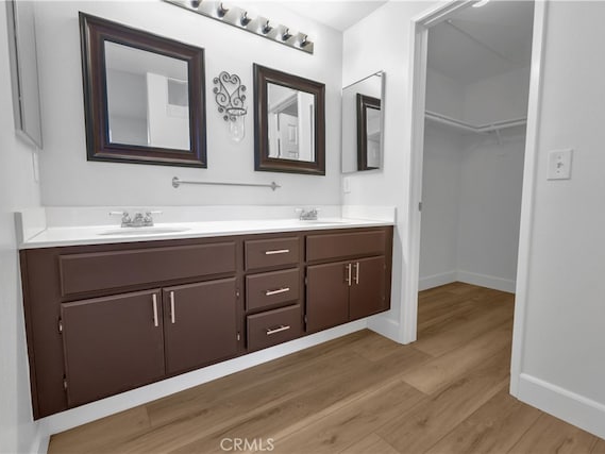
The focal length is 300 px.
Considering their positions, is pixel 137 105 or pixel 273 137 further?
pixel 273 137

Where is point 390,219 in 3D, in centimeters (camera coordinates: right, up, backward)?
(62, 5, -207)

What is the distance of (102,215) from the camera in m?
1.55

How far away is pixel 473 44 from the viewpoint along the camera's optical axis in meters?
2.55

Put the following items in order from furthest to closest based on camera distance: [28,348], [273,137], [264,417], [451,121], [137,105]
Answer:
[451,121] > [273,137] > [137,105] > [264,417] > [28,348]

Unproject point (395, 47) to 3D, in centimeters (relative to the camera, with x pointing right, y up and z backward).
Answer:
(62, 121, -199)

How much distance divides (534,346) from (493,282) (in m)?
2.04

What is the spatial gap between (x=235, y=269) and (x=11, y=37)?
1192 mm

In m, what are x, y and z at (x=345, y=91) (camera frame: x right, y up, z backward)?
(0.34, 1.08, -2.36)

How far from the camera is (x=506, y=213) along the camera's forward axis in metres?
3.13

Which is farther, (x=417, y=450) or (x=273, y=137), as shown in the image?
(x=273, y=137)

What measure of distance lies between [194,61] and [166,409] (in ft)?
6.17

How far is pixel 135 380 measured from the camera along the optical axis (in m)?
1.24

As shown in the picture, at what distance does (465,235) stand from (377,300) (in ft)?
6.62

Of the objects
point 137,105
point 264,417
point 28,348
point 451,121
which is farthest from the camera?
point 451,121

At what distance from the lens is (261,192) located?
208 cm

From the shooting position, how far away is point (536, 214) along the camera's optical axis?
4.62 feet

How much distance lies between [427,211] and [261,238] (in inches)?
90.3

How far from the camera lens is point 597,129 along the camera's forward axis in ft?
4.01

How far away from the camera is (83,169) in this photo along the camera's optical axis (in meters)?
1.51

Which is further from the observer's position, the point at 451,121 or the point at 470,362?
the point at 451,121

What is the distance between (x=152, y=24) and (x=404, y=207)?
1855 mm

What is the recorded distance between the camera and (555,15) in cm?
130
